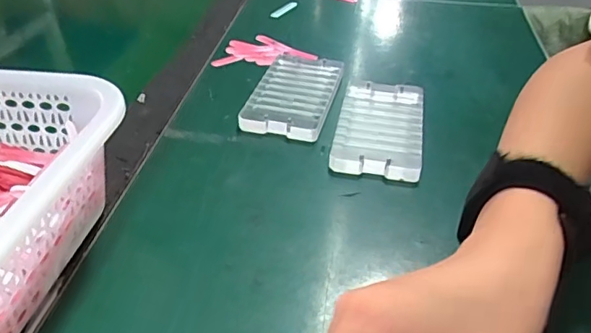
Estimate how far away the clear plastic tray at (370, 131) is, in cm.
41.4
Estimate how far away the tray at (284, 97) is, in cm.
45.1
